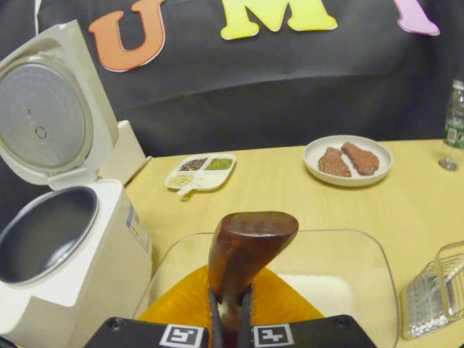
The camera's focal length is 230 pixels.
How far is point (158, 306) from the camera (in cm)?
8.9
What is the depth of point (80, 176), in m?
0.290
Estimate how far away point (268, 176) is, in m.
0.493
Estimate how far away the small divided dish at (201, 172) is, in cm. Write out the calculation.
Actual size ≈ 17.9 cm
Edges: (164, 180), (235, 165)
Apparent size = √((235 - 164)² + (180 - 165)²) = 73 px
Depth = focal length × actual size / apparent size = 230 × 17.9 / 73 = 56.4 cm
